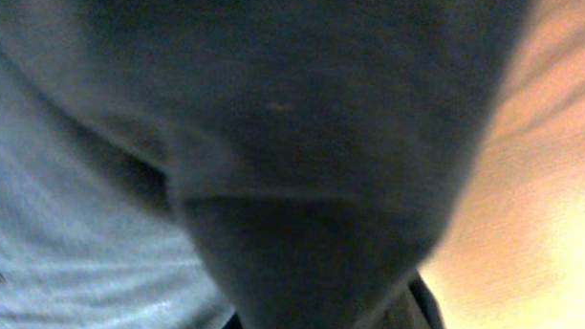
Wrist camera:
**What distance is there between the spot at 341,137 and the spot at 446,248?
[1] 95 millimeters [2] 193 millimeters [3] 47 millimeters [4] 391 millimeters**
1

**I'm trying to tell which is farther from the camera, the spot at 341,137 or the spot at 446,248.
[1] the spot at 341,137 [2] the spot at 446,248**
2

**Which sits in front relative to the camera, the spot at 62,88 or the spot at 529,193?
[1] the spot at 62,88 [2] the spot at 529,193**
1

